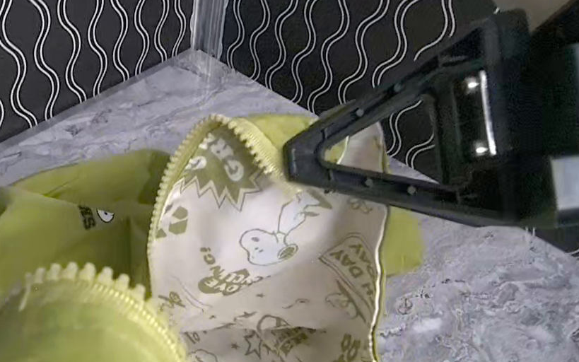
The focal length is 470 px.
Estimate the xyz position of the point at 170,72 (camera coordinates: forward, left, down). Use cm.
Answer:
(70.4, 18.1, -15.1)

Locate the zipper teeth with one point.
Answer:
[89, 278]

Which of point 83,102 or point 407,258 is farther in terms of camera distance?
point 83,102

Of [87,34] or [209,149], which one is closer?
[209,149]

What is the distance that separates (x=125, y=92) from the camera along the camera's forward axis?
0.644 m

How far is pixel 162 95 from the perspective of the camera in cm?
65.8

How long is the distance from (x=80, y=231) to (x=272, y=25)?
0.453 meters

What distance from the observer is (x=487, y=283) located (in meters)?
0.533

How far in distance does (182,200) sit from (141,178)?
0.890ft

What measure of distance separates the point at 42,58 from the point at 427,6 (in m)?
0.451

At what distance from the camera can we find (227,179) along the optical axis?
0.232 meters

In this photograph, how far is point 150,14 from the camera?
665 millimetres

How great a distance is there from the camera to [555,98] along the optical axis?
0.168 m

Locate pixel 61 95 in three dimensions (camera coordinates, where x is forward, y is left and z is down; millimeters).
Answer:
(582, 297, -105)

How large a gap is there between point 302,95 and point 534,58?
0.571 meters

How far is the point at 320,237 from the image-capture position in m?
0.255

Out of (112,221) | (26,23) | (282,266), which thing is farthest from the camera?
(26,23)

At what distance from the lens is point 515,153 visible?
0.182 m
